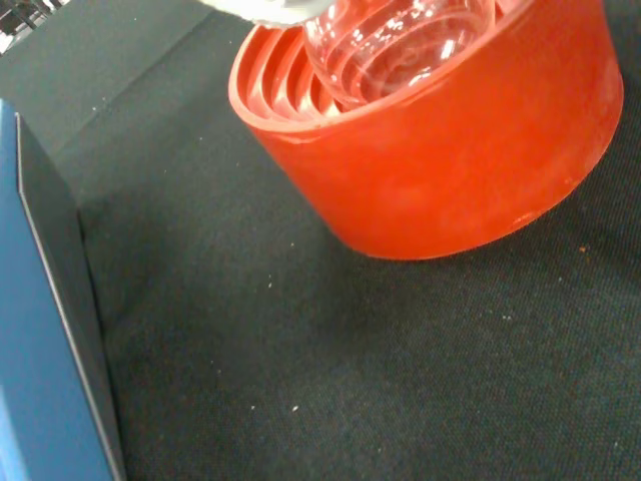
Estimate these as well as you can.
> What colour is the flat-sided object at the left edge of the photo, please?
Blue, with a dark side
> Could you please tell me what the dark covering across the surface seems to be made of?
Woven fabric
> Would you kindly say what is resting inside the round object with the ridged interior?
A clear, rounded vessel
> Find the real distance, not the image one, between the spot at 198,49 and the stand near 441,160. In centimetres, please. Answer in a sentence.
The distance from the spot at 198,49 to the stand near 441,160 is 24.6 centimetres.
> Next, the distance between the spot at 105,435 and the spot at 23,143. In centimetres, please. Answer in a sentence.
As the crow flies, the spot at 105,435 to the spot at 23,143 is 15.3 centimetres.
> From this vantage point, how far off is the stand near 441,160? In centimetres, please. Answer in a sentence.
From the lens, the stand near 441,160 is about 13.4 centimetres away.
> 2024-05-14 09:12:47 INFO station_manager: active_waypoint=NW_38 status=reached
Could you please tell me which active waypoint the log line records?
NW_38
